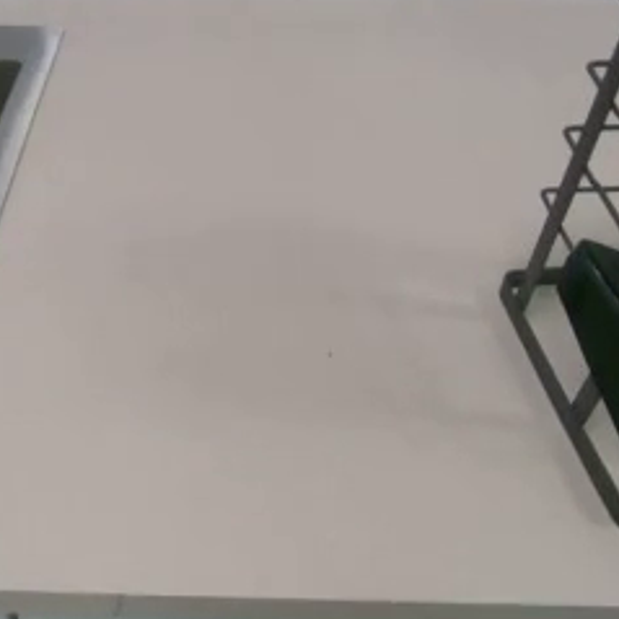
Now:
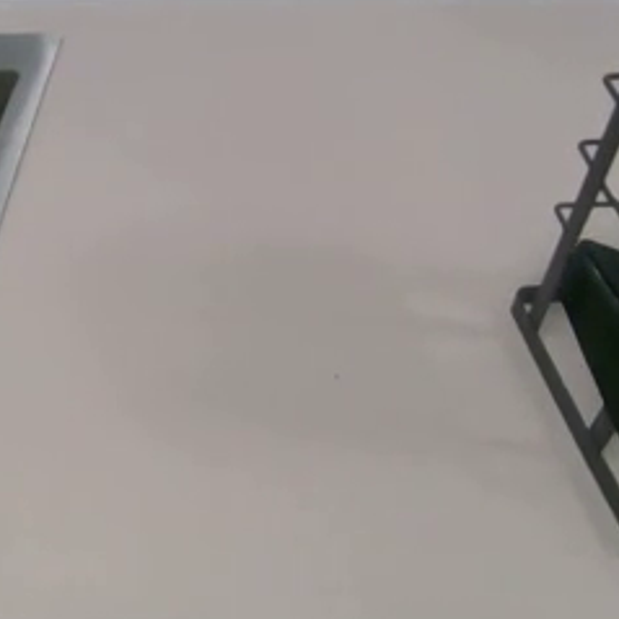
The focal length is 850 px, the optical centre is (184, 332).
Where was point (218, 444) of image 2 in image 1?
[215, 416]
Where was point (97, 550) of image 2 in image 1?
[97, 515]
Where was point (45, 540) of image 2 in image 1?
[47, 505]
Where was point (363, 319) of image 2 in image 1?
[356, 301]
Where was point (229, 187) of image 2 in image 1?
[226, 174]
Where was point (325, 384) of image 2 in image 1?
[318, 361]
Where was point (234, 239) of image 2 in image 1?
[231, 224]
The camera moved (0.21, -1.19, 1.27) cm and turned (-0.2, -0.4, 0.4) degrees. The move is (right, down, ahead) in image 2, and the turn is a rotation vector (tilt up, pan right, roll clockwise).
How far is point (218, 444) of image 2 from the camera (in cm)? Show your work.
In image 1: (215, 416)
Lens distortion: small
Corrected for the turn = (215, 416) rotated by (0.2, 0.4, -0.4) degrees = (222, 413)
Disparity in y = 413 - 444 = -31 px
Pixels from centre = 413 - 332 = 81 px
Depth = (focal length * move down - pixels from centre * move ahead) / disparity = (850 * (-1.19) - 81 * 1.27) / (-31) = (-1011.5 - 102.87) / (-31) = -1114.37 / (-31) = 35.9 cm
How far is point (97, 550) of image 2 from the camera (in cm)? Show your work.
In image 1: (97, 515)
Lens distortion: small
Corrected for the turn = (97, 515) rotated by (0.2, 0.4, -0.4) degrees = (104, 512)
Disparity in y = 512 - 550 = -38 px
Pixels from centre = 512 - 332 = 180 px
Depth = (focal length * move down - pixels from centre * move ahead) / disparity = (850 * (-1.19) - 180 * 1.27) / (-38) = (-1011.5 - 228.6) / (-38) = -1240.1 / (-38) = 32.6 cm
